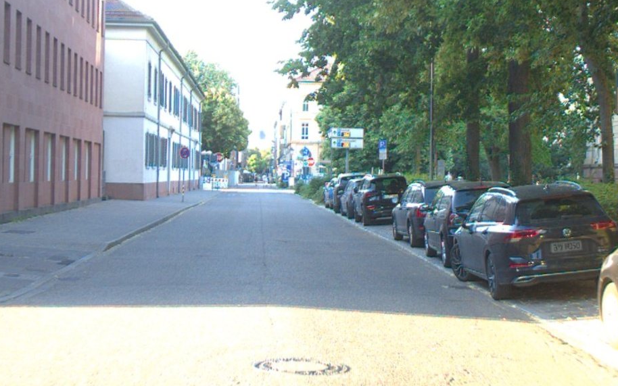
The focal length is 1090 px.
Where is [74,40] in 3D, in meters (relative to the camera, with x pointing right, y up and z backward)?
(-8.65, 5.34, -39.97)

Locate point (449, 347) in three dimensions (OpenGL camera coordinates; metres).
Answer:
(1.30, -1.36, -10.17)

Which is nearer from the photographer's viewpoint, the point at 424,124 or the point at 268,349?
the point at 268,349

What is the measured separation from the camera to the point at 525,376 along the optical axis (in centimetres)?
880

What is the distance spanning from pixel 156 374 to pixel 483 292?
28.4 ft

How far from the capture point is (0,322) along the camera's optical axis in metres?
11.0

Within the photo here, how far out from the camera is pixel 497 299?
15055 mm

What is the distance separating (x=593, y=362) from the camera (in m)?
9.80

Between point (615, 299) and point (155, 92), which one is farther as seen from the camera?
point (155, 92)

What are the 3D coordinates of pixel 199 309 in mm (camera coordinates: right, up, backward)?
(-1237, -1249, -12275)

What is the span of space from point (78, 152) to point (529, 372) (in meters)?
35.2

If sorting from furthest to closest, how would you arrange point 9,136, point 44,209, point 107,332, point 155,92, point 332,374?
point 155,92 → point 44,209 → point 9,136 → point 107,332 → point 332,374

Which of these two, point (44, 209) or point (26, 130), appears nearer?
point (26, 130)

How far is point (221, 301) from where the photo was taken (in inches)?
509

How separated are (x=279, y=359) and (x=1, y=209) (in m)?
20.5

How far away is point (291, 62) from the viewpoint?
117 ft

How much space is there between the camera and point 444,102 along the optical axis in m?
47.1

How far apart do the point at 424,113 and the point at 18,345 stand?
36.9 metres

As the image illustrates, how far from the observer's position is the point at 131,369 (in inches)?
329

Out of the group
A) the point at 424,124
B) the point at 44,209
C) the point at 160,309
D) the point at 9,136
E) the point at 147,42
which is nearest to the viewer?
the point at 160,309

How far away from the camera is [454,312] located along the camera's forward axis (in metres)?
13.0

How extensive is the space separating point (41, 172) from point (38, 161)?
0.45 meters

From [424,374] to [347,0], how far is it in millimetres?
25494
